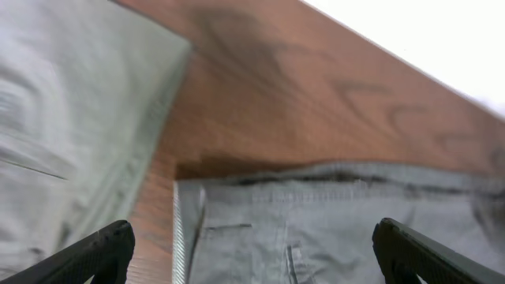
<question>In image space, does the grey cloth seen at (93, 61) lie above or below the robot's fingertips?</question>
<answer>above</answer>
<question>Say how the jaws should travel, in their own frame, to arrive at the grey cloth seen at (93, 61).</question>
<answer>left 13.4 centimetres, up 3.9 centimetres and forward 14.9 centimetres</answer>
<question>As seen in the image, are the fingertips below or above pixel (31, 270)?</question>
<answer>above</answer>
